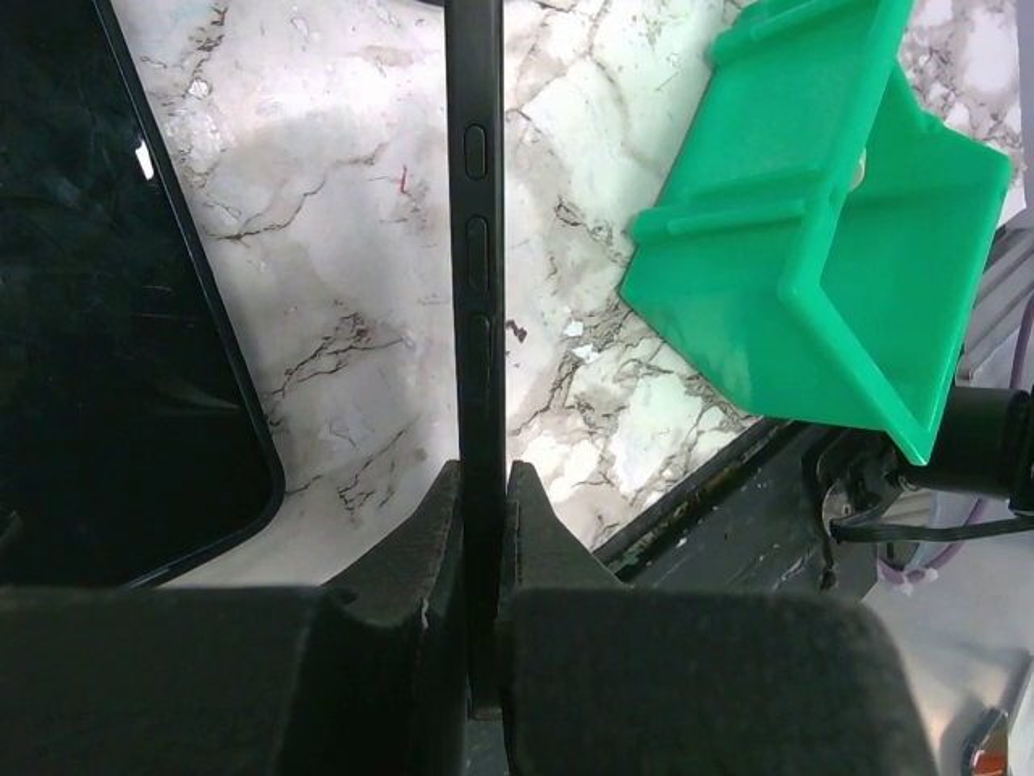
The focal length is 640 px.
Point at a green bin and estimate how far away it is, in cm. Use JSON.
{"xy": [816, 290], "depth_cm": 17.7}
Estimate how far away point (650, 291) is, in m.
0.229
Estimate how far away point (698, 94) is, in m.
0.262
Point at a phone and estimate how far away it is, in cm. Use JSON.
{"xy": [141, 464], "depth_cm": 14.3}
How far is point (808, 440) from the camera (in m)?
0.334
